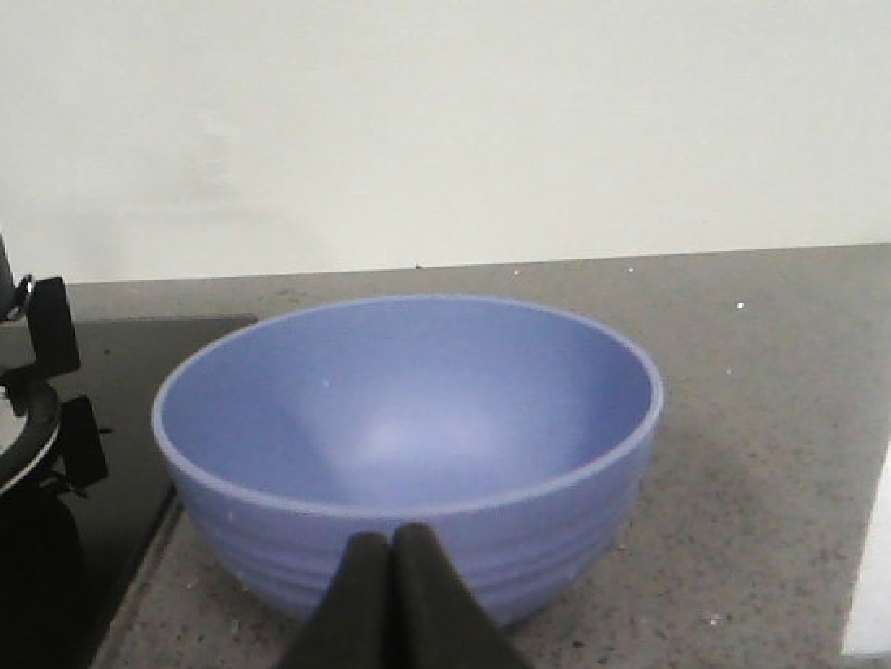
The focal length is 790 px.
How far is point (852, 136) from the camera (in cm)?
57.4
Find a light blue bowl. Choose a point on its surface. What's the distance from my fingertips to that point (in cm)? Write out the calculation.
Where the fingertips would meet: pixel (398, 587), depth: about 11.7 cm
Light blue bowl: pixel (486, 420), depth: about 29.9 cm
Forward = object depth - fingertip depth = 29.9 - 11.7 = 18.2 cm
Right of the fingertips: about 3.4 cm
Down from the fingertips: about -1.4 cm
Straight-line distance = sqrt(forward^2 + right^2 + down^2) = sqrt(18.2^2 + 3.4^2 + (-1.4)^2) = 18.6 cm
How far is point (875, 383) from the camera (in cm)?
38.9
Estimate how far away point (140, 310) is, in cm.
53.0
